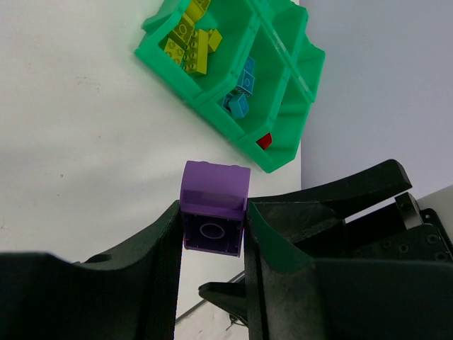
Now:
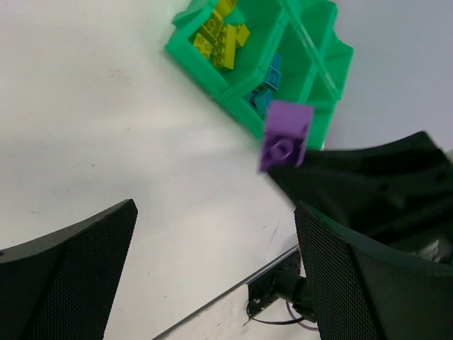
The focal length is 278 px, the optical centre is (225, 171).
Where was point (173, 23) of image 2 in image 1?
[142, 28]
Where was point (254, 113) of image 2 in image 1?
[229, 118]
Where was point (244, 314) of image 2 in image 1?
[227, 319]
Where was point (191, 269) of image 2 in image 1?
hidden
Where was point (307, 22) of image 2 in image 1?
[279, 26]
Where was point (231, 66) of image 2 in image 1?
[204, 71]
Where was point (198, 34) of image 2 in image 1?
[169, 39]
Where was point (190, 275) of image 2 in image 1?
hidden
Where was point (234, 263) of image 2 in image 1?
[214, 268]
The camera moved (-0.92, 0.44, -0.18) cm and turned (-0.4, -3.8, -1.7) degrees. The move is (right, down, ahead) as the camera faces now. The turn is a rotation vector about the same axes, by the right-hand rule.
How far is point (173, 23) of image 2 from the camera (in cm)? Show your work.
In image 1: (142, 28)
Lens distortion: small
Without the rotation = (142, 28) rotated by (0.4, 3.8, 1.7) degrees = (166, 26)
Parallax in x = 166 - 173 = -7 px, too small to triangulate
Estimated depth ≈ 37.8 cm
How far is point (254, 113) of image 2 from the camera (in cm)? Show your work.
In image 1: (229, 118)
Lens distortion: small
Without the rotation = (229, 118) rotated by (0.4, 3.8, 1.7) degrees = (249, 116)
Parallax in x = 249 - 254 = -5 px, too small to triangulate
Estimated depth ≈ 45.6 cm
